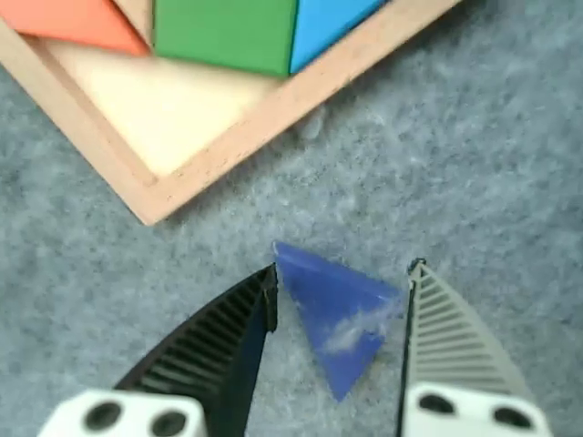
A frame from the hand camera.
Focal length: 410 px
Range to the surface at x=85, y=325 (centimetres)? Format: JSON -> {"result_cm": 15.0}
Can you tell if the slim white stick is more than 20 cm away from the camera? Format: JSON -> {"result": null}
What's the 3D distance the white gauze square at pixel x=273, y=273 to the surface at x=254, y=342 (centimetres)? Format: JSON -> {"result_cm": null}
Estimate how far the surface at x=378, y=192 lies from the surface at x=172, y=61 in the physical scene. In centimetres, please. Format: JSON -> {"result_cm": 7.0}
